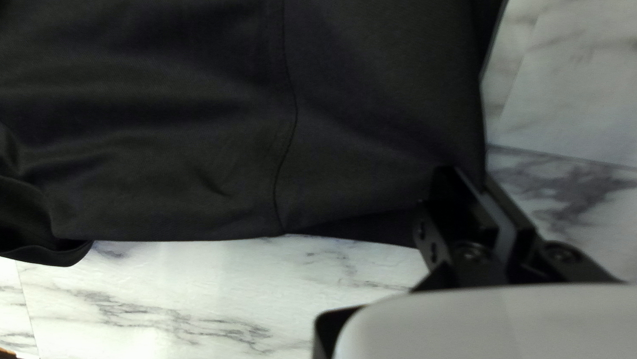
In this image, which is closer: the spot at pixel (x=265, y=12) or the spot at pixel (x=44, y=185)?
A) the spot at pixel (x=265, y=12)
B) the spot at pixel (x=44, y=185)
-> A
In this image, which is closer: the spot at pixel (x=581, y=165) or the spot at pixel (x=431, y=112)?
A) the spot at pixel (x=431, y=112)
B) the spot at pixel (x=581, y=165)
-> A
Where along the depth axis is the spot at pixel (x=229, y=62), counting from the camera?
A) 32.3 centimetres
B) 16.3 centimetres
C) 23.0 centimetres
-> C
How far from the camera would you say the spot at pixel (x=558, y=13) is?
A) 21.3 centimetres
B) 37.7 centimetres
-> A
